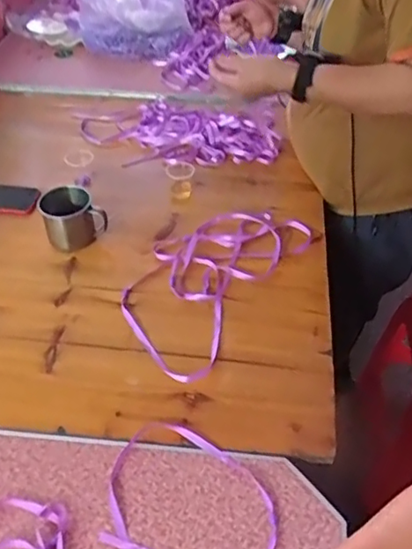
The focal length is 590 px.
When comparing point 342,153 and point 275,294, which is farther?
point 342,153

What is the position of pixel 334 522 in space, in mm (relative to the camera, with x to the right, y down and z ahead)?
(143, 276, 658)

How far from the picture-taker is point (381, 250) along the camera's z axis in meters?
1.089

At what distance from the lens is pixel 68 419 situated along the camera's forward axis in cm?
75.2

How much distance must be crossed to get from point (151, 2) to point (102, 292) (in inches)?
34.89

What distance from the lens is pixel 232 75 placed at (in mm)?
909

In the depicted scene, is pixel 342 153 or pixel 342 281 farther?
pixel 342 281

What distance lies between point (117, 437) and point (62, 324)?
0.204 m

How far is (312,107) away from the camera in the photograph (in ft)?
3.189

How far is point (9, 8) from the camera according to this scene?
157.2 centimetres

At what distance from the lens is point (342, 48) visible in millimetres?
1054

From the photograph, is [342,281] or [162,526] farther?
[342,281]

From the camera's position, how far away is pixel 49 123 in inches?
48.82

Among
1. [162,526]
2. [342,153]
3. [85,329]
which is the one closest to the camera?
[162,526]

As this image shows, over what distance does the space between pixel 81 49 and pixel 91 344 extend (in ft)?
3.116

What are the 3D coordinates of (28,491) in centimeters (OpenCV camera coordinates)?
(-20.4, 24.9, 68.6)

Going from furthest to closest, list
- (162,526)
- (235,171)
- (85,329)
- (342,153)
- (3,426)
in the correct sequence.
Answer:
(235,171) → (342,153) → (85,329) → (3,426) → (162,526)

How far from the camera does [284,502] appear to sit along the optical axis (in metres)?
0.676

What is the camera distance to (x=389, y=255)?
109.4cm

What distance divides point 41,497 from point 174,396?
19.8cm

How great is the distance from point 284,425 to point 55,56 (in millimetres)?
1175

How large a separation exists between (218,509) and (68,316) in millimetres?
359

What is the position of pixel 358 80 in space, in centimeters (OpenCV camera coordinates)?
(22.9, -29.1, 86.6)
